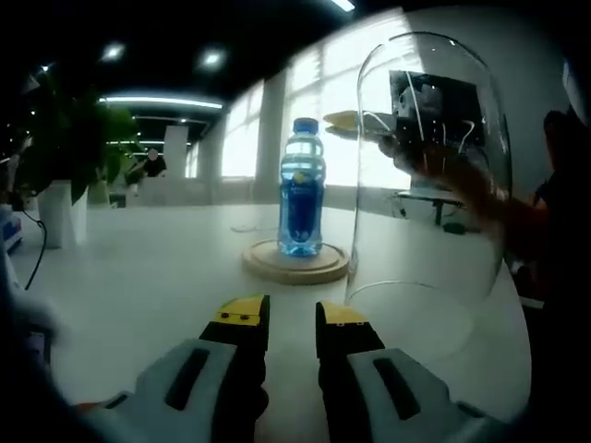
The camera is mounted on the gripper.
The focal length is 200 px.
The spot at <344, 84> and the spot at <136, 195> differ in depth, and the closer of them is the spot at <136, 195>.
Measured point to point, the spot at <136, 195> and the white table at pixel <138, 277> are 38.8 in apart.
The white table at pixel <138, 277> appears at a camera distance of 7.1 in.
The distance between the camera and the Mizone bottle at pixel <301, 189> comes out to 10.7 in.
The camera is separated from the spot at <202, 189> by 41.0 in.
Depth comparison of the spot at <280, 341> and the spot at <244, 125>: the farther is the spot at <244, 125>.
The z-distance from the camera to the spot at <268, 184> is 100.5 in.
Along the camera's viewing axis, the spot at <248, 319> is 3.2 in out.
